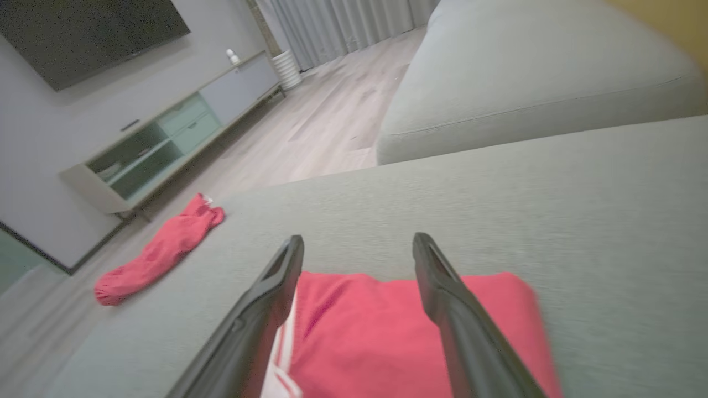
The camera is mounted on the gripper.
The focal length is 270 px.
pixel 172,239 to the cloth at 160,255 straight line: 3.2 cm
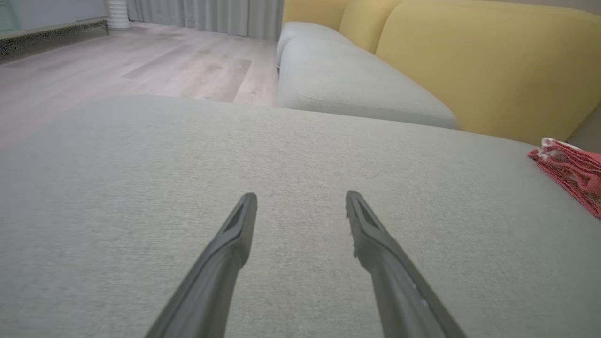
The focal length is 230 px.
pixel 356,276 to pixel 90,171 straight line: 28.6 cm
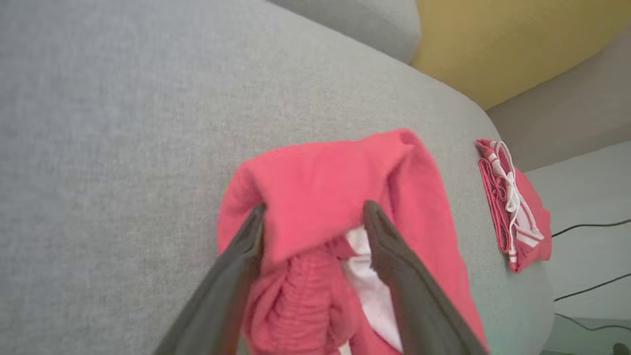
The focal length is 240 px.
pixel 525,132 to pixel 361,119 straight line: 72.7 cm
